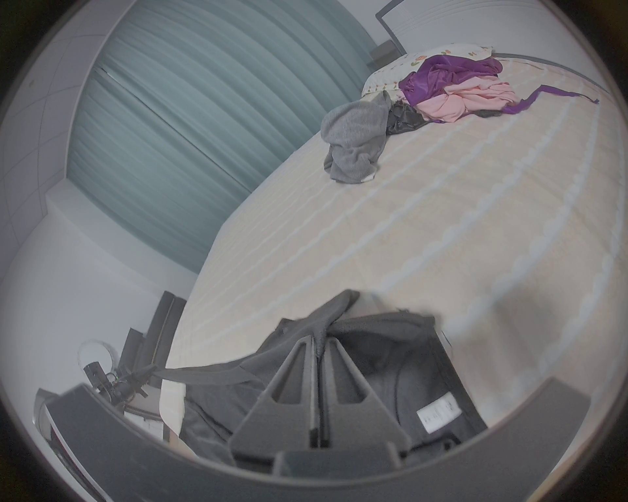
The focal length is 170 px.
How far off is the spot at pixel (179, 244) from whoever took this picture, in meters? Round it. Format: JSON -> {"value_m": 1.84}
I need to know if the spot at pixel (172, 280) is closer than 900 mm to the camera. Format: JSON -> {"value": false}
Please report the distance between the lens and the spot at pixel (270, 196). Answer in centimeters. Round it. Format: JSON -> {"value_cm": 75}
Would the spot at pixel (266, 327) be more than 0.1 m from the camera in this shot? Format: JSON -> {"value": true}
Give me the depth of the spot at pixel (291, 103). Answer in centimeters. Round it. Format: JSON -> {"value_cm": 107}
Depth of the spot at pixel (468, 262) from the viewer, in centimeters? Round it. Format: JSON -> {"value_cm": 13}
